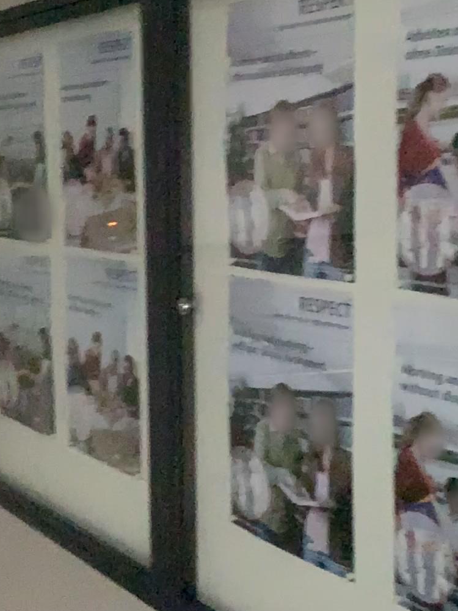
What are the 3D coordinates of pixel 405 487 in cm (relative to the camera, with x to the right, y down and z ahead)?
(24, 24, 132)

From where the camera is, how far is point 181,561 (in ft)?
5.80

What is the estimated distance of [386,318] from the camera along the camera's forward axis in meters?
1.31

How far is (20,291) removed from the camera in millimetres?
2255

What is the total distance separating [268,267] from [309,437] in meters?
0.27

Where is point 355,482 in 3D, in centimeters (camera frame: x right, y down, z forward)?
(18, 25, 138)

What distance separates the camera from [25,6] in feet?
6.83

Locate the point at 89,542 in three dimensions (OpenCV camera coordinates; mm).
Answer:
(-293, 498, 2086)

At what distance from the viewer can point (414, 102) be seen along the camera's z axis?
1.24m

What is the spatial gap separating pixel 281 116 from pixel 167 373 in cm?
55

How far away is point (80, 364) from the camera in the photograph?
2.05 metres

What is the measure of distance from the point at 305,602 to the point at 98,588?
707 mm

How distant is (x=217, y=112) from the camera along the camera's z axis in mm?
1587

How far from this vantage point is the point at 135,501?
191 centimetres

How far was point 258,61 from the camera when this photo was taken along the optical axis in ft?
4.89
